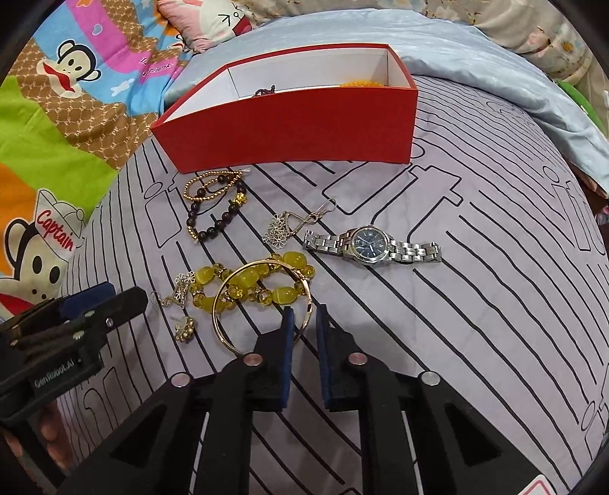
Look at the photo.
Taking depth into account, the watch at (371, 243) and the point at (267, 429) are 12.1 cm apart.
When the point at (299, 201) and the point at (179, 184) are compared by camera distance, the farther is the point at (179, 184).
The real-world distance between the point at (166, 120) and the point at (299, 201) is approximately 17.0 cm.
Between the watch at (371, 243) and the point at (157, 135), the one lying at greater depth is the point at (157, 135).
